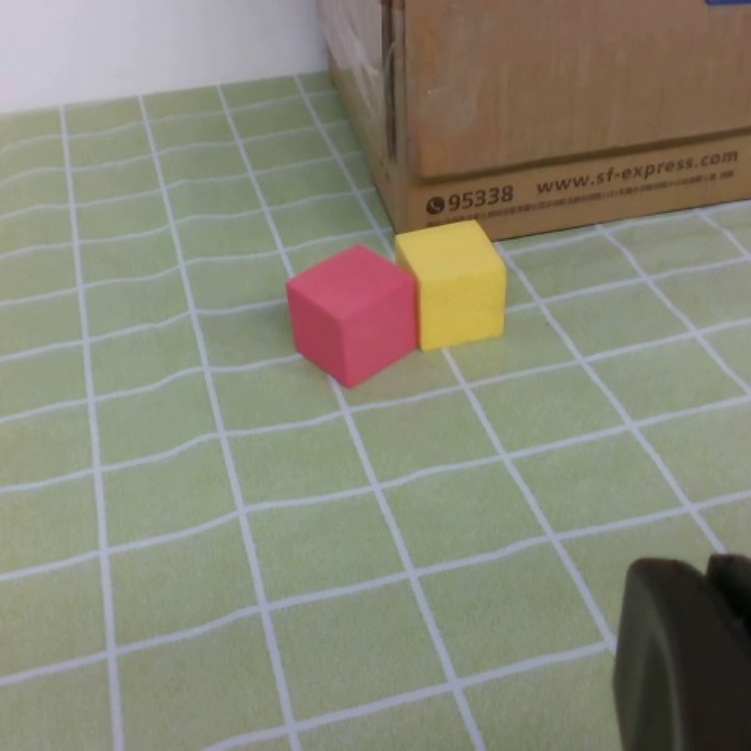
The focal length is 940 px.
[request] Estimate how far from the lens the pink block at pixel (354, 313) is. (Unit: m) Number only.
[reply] 0.373
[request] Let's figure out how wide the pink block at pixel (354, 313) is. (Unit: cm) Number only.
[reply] 6.1
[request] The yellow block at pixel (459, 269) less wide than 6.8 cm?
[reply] yes
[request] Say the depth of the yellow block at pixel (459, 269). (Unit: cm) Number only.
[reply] 38.9
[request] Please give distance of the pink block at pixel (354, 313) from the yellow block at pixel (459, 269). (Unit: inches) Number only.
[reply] 2.0
